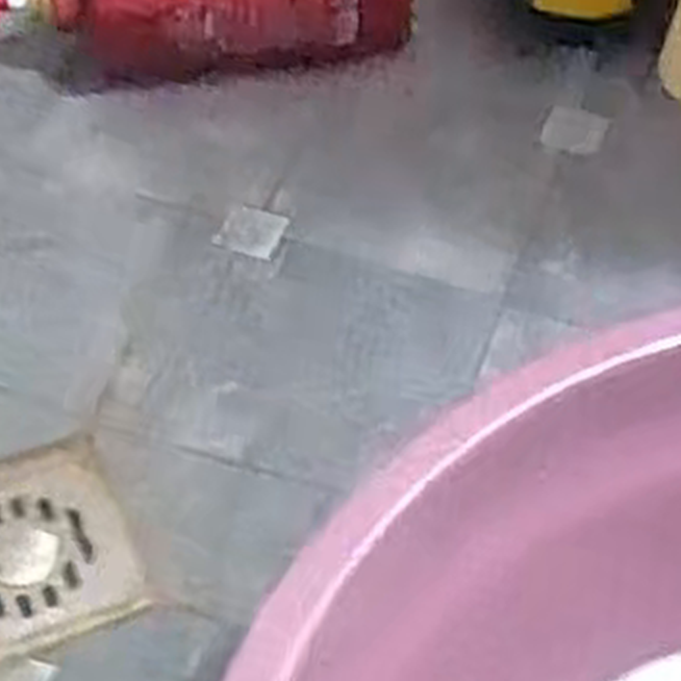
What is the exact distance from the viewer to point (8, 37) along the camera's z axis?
0.86m

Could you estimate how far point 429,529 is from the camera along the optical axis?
0.51 metres

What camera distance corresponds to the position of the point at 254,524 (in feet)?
2.18

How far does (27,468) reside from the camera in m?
0.69

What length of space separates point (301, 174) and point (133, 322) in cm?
13.1

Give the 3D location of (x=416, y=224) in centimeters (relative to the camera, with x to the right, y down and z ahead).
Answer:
(4.2, -6.4, 78.1)

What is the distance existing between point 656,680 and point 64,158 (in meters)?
0.44

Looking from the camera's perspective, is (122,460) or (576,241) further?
(576,241)

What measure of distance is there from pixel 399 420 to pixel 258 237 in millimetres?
142

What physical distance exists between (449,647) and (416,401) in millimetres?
186

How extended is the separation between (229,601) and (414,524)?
0.16 meters

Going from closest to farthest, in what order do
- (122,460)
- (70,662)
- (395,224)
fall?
(70,662) → (122,460) → (395,224)

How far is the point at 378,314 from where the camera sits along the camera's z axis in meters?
0.74

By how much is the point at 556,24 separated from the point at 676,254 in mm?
180

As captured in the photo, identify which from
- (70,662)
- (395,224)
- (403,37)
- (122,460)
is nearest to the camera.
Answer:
(70,662)

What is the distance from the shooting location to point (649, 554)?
567 millimetres

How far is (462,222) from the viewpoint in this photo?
79.1 centimetres

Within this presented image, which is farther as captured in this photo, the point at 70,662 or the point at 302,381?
the point at 302,381

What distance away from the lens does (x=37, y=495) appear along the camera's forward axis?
682 millimetres

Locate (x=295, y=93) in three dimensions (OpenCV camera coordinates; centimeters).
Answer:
(-2.7, -14.6, 83.6)

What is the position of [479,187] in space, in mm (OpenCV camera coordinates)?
(80, -88, 812)

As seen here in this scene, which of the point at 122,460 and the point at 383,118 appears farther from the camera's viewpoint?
the point at 383,118

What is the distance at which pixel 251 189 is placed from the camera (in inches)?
31.06
